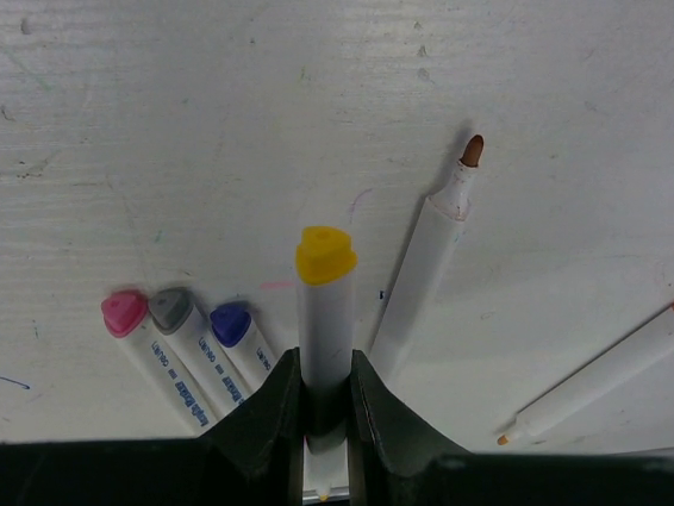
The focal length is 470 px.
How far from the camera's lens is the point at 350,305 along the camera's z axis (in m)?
0.102

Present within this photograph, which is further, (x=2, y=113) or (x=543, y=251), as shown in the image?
(x=543, y=251)

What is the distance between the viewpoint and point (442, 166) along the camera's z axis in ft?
0.404

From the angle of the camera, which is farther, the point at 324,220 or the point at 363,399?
the point at 324,220

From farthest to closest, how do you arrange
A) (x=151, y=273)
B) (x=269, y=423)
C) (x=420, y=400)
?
(x=420, y=400) → (x=151, y=273) → (x=269, y=423)

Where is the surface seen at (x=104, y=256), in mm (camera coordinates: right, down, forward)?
(-64, 1, 128)

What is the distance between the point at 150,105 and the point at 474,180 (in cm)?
8.3

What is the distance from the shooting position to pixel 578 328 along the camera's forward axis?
18.1 cm

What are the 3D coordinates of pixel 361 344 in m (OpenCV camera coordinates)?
(0.009, 0.034, 0.170)

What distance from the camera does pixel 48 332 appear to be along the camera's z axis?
145 millimetres

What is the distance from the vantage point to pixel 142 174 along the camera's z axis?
0.371ft

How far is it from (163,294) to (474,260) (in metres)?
0.096

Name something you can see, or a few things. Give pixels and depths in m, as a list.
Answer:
- white pen barrel [324,330]: 0.101 m
- brown-tipped pen [430,258]: 0.138 m
- orange-ended pen [606,378]: 0.199 m

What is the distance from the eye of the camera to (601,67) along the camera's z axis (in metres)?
0.111

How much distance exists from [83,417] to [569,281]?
0.620 feet

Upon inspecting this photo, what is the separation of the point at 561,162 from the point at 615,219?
0.110 ft

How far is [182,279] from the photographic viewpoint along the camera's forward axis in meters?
0.137

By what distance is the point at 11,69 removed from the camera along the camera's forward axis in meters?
0.094
